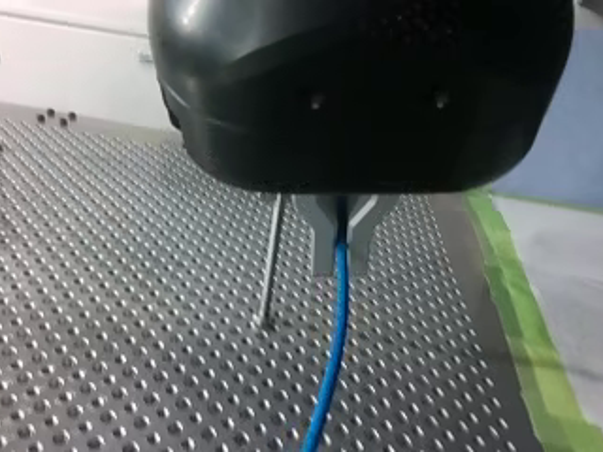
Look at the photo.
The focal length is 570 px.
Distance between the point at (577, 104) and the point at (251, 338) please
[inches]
around 33.5 inches

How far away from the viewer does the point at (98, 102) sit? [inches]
around 49.1 inches

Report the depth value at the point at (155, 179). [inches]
around 25.6 inches

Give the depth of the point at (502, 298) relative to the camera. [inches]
around 21.0 inches

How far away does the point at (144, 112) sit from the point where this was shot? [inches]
around 49.3 inches

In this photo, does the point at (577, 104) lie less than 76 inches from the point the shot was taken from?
yes

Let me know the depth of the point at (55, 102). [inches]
around 49.3 inches

